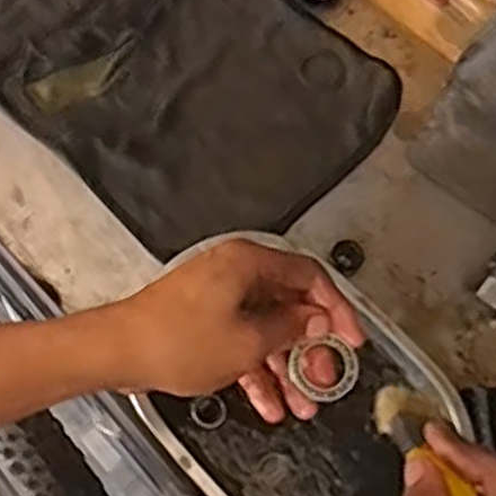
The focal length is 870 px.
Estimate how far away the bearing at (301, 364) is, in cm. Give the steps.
Edge pixels: (287, 370), (360, 370)
Real size ≈ 4.0 cm
Size in pixels = 360 − 287 = 73 px
Depth = focal length × real size ÷ size in pixels = 870 × 4.0 ÷ 73 = 47.7 cm
